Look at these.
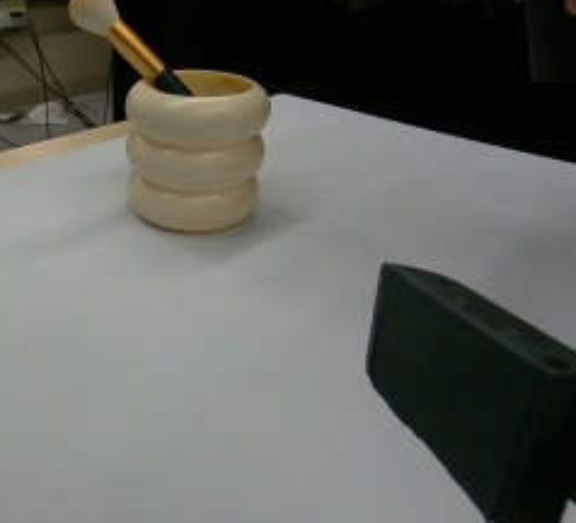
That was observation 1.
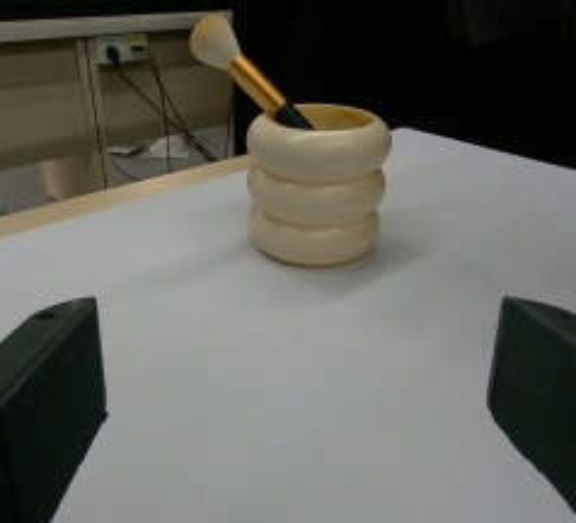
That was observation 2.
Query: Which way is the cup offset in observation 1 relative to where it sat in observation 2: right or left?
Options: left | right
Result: left
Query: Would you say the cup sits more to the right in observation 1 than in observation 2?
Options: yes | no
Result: no
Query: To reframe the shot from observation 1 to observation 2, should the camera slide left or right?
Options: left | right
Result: left
